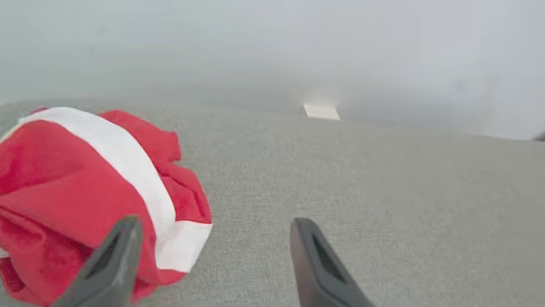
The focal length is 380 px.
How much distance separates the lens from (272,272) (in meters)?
0.30

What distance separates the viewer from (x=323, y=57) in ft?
2.09

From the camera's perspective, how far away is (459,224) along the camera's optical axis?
40.2 centimetres

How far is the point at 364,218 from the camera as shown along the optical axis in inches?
14.25

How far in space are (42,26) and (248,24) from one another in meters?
0.28

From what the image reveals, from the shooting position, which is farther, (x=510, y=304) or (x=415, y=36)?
(x=415, y=36)

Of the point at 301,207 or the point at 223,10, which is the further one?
the point at 223,10

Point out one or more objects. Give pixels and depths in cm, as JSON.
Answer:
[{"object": "grey woven seat", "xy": [386, 244], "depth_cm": 35.1}]

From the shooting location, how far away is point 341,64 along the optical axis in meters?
0.66

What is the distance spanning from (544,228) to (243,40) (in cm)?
44.9

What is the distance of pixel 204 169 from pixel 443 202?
25.1cm

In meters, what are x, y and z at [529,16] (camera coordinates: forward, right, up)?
(0.644, 0.387, 0.205)

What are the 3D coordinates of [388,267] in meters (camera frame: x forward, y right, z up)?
(0.336, 0.101, -0.100)

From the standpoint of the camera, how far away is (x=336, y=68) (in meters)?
0.66

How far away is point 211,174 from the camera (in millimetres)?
337

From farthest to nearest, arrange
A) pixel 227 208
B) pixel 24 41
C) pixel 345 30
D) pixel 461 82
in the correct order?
pixel 461 82, pixel 345 30, pixel 24 41, pixel 227 208

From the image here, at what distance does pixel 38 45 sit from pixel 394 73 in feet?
1.85

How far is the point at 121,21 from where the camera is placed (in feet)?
1.69
